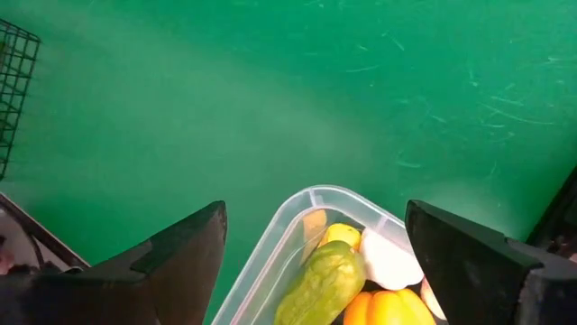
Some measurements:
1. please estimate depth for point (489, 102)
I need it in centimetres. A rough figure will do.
26 cm.
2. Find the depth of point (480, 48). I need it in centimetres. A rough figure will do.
26 cm.
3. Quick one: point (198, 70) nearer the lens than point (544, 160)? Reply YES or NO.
NO.
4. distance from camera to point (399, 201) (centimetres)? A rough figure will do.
29 cm.
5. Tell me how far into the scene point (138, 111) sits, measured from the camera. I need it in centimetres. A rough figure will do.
39 cm.
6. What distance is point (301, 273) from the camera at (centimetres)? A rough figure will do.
24 cm.
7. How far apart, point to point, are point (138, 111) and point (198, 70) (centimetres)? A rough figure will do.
10 cm.
